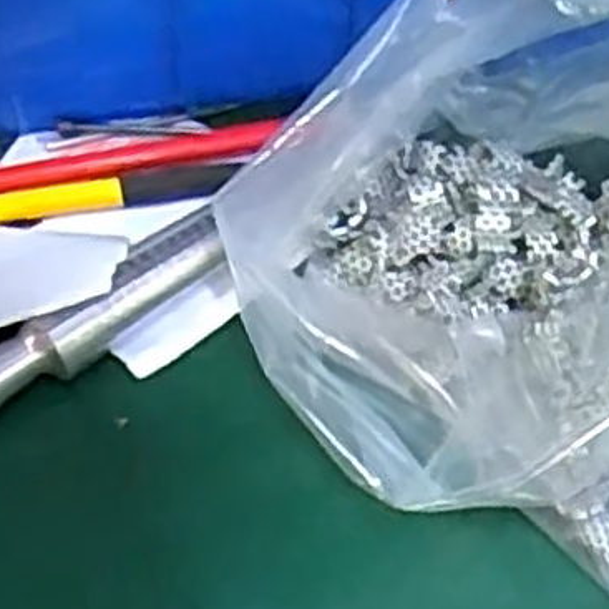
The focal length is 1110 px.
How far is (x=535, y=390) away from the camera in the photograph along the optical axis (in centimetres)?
28.9

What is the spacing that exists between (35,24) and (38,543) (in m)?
0.18

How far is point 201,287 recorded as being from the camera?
339 mm

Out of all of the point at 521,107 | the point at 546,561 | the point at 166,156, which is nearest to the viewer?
the point at 546,561

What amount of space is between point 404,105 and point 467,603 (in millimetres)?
140

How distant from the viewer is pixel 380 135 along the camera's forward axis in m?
0.32

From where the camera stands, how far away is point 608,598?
28.7cm

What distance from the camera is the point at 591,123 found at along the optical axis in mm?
320

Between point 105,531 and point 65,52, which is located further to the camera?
point 65,52

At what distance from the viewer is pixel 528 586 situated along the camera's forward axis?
29.0 centimetres

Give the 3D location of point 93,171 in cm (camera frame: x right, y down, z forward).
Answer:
(-6.7, -4.2, 36.5)

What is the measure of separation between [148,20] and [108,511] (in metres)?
0.18

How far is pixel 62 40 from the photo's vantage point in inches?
15.55

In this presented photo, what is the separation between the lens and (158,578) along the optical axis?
11.75 inches

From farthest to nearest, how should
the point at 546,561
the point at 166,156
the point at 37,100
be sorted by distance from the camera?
the point at 37,100 → the point at 166,156 → the point at 546,561

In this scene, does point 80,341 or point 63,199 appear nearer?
point 80,341

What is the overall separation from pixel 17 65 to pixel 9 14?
0.96 inches

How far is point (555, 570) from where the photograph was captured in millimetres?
292

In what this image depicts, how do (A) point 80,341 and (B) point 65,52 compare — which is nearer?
(A) point 80,341

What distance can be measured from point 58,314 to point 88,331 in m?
0.01

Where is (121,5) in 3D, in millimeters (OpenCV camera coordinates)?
(-61, -101, 388)

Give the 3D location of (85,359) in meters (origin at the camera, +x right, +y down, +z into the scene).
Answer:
(-0.063, 0.016, 0.323)

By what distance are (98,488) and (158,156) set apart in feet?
0.38
